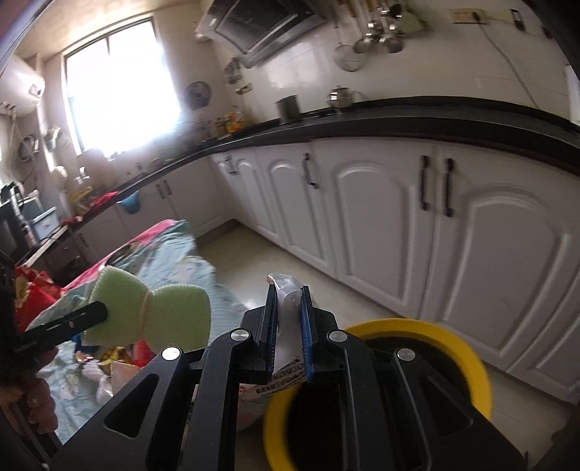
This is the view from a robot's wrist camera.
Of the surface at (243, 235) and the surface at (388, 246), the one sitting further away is the surface at (243, 235).
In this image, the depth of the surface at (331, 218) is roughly 77.1cm.
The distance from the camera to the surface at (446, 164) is 34.2cm.
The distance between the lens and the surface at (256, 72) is 144.5cm.
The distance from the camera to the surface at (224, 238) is 182.6cm.
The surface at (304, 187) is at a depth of 80.7cm.
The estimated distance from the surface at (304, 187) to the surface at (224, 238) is 119.9cm.
